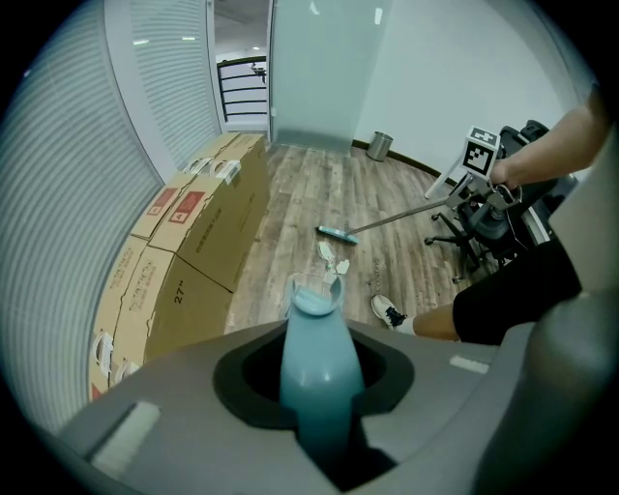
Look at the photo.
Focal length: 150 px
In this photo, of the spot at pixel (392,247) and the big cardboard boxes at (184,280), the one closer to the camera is the big cardboard boxes at (184,280).
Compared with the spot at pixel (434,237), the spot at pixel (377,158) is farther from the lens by 576 mm.
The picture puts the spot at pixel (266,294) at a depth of 688 mm.
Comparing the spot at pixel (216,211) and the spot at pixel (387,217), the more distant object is the spot at pixel (387,217).
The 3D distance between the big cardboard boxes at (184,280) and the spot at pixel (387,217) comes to 1250 mm.
